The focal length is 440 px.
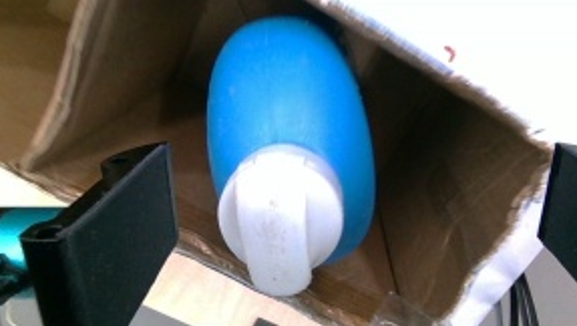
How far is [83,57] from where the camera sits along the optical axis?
0.140 metres

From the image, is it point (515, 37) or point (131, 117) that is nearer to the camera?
point (131, 117)

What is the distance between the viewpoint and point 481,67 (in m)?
0.280

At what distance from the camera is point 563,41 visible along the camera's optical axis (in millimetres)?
269

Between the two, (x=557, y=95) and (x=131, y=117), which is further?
(x=557, y=95)

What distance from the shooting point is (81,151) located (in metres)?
0.169

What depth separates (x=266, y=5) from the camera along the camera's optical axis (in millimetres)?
279

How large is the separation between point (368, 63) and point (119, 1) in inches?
7.01

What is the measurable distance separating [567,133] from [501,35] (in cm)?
8.7

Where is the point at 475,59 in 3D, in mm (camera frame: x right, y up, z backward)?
(124, 69, -279)

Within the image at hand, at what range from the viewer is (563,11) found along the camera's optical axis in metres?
0.263

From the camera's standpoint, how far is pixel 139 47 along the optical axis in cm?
19.0

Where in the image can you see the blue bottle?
(290,115)

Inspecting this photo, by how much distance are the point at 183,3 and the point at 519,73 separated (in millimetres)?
215

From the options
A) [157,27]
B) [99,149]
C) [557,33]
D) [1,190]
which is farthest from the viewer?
[1,190]

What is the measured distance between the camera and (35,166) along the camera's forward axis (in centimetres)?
14.8

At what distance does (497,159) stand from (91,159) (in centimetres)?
15.5

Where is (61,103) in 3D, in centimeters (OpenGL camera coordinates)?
(-7.1, 1.9, -14.2)
